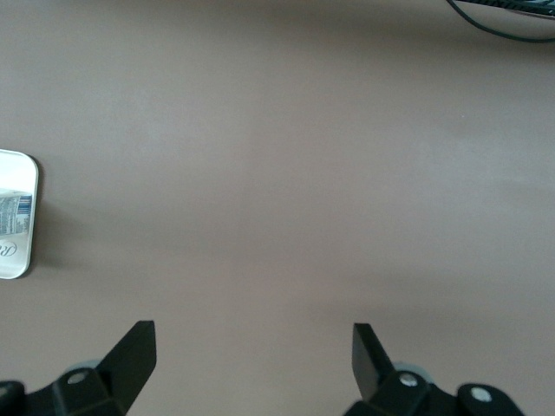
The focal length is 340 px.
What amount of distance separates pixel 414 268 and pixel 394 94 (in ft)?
1.01

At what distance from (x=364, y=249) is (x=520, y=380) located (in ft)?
1.27

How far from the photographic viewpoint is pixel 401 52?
56.7cm

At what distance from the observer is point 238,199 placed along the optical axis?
0.58 m

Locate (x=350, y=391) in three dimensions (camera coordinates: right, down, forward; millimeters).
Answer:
(131, 337, 616)

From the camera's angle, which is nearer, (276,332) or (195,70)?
(195,70)

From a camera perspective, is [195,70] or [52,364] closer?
[195,70]

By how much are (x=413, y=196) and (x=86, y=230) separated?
0.58m

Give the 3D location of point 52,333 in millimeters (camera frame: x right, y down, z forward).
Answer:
(-411, 224, 601)

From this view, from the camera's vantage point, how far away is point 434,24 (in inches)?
22.18

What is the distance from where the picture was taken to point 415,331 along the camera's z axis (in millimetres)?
608

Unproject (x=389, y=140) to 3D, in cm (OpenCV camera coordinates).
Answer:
(19.0, -11.9, 57.9)

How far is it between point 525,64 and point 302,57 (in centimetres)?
38.5

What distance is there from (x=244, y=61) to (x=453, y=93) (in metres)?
0.36

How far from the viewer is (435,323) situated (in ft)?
1.99

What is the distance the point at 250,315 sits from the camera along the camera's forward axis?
23.72 inches

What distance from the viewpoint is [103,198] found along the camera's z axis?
22.90 inches

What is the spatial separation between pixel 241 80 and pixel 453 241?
46.6 cm

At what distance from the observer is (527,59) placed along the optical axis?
0.57 metres

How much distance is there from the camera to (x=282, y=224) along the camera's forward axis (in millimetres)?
589

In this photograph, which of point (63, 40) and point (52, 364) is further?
point (52, 364)
